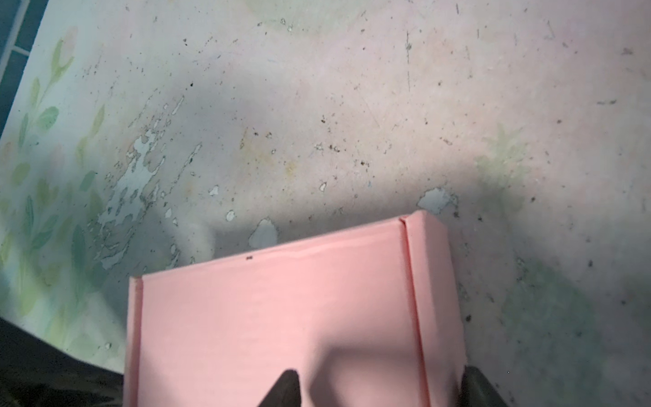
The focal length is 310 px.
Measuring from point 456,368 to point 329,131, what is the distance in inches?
4.83

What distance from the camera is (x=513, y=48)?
4.78 inches

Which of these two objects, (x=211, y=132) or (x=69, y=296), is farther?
(x=69, y=296)

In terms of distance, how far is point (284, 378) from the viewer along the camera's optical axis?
9.1 cm

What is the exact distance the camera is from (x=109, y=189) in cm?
29.6

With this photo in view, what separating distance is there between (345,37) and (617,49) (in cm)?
12.6

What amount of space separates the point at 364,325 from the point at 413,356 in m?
0.018

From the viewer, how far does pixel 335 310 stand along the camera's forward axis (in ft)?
0.337

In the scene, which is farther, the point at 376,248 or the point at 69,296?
the point at 69,296

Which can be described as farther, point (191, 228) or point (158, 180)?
point (158, 180)

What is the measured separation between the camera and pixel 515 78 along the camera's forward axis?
0.119m

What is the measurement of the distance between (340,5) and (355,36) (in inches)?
0.95

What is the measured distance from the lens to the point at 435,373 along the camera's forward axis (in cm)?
8.1

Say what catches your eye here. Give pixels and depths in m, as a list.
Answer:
- pink box [280,349]: 0.114 m

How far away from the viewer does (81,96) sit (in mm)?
358

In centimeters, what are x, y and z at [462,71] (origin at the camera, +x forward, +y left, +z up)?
(13.3, -6.3, 5.6)

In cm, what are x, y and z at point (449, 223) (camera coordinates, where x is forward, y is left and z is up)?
(12.6, -5.4, -0.8)

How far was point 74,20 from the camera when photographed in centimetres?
40.1
